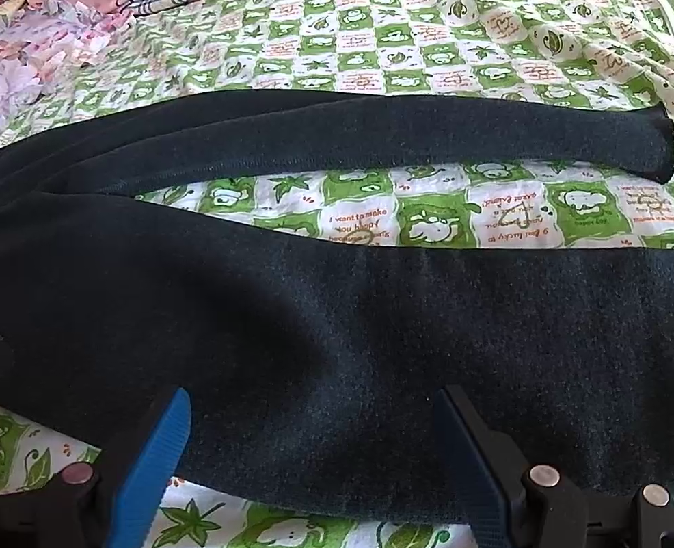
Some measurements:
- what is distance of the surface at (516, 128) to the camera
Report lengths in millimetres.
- Estimated at 216 millimetres.
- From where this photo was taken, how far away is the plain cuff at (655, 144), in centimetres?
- About 18.2 centimetres from the camera.
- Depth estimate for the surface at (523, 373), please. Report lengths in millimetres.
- Depth: 136 millimetres.
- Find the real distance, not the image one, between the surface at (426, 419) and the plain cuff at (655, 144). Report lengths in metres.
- Roughly 0.202 metres.
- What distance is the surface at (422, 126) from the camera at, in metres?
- That's 0.229 metres.
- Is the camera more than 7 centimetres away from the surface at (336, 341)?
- yes
